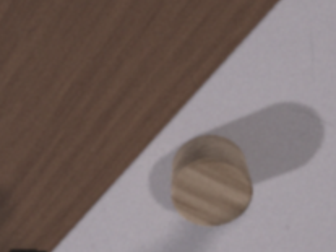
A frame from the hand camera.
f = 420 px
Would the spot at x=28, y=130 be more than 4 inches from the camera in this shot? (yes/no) yes
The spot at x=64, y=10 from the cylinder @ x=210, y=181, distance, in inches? 3.3
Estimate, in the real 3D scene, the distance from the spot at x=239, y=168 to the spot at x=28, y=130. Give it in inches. 3.6
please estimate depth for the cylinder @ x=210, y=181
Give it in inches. 6.6
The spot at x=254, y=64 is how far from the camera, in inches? 6.8
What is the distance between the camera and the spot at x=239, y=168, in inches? 6.5
